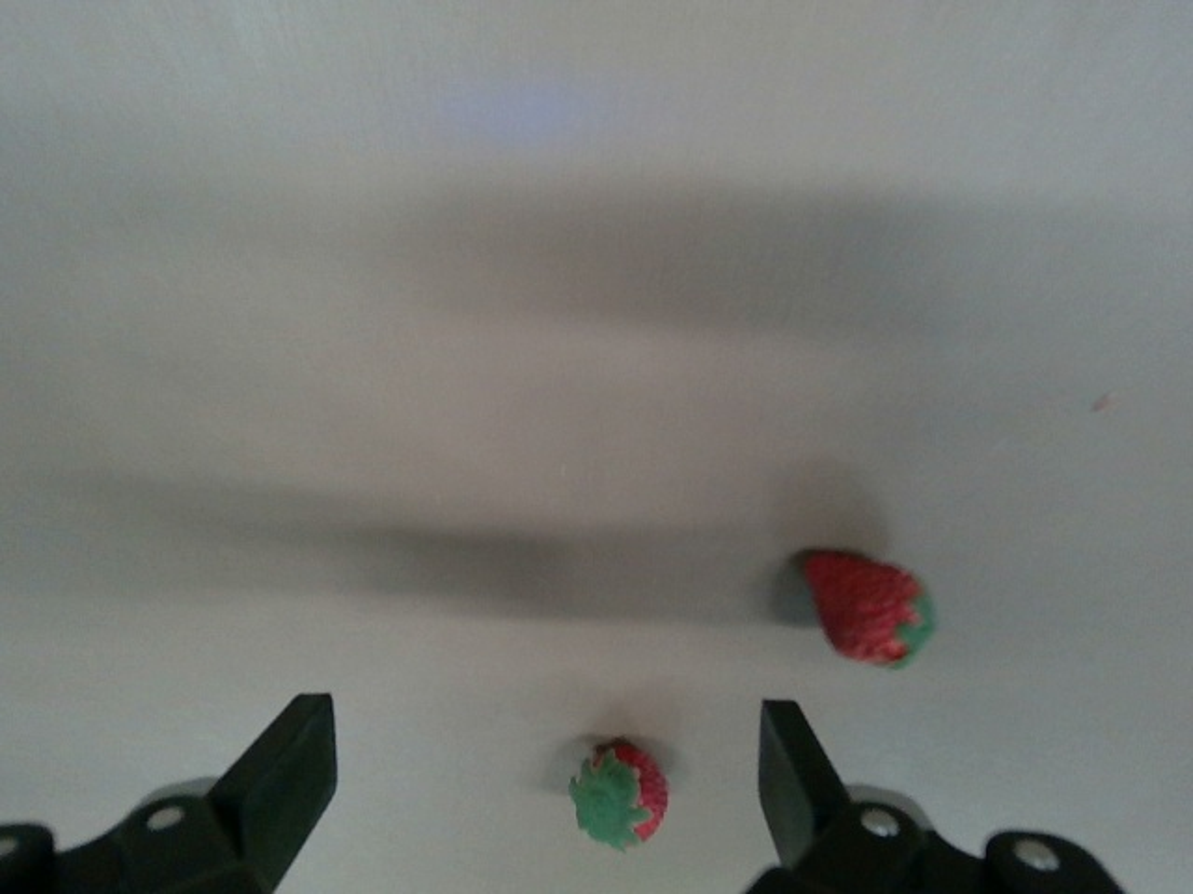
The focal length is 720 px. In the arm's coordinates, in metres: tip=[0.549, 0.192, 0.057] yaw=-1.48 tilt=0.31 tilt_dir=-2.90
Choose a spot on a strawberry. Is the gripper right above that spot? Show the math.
Strawberry: at (877, 613)
Spot straight below the gripper: (553, 558)
Error right in the image ≈ 0.092 m
Error up in the image ≈ -0.004 m
Image right, in the arm's axes = (cos(yaw), sin(yaw)) = (cos(-1.48), sin(-1.48)) = (0.091, -0.996)
Image up, in the arm's axes = (-sin(yaw), cos(yaw)) = (0.996, 0.091)
Move = error right * image right + error up * image up = 0.092 * (0.091, -0.996) + (-0.004) * (0.996, 0.091) = (0.004, -0.092) m
Target = tip + move = (0.549, 0.192) + (0.004, -0.092) = (0.553, 0.100) m
Distance to move = sqrt(0.004^2 + (-0.092)^2) = 0.092 m
Lined up (within 0.02 m)? 0.092 >= 0.02, so no
